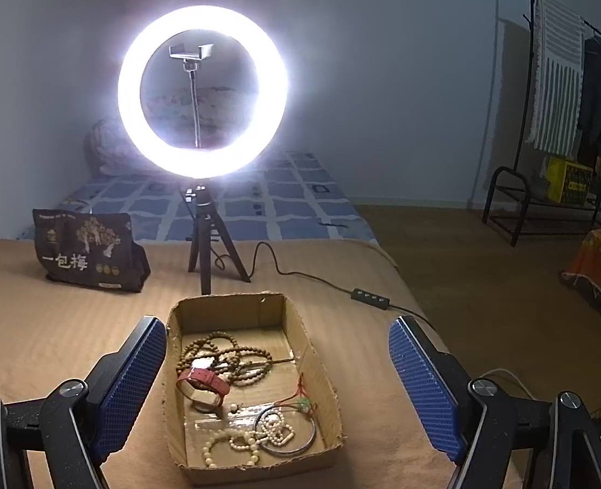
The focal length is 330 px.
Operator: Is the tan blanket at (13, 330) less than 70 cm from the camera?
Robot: Yes.
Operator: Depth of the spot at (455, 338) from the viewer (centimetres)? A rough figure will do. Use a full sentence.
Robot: The depth of the spot at (455, 338) is 98 cm.
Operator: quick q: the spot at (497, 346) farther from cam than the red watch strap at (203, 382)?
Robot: Yes.
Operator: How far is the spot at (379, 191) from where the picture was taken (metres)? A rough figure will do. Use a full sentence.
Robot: The depth of the spot at (379, 191) is 1.94 m.
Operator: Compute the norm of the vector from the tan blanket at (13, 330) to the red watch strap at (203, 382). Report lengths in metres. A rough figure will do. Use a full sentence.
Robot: Measured in 3D, the distance from the tan blanket at (13, 330) to the red watch strap at (203, 382) is 0.37 m.
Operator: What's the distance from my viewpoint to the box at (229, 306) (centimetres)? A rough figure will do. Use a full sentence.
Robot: The camera is separated from the box at (229, 306) by 47 cm.
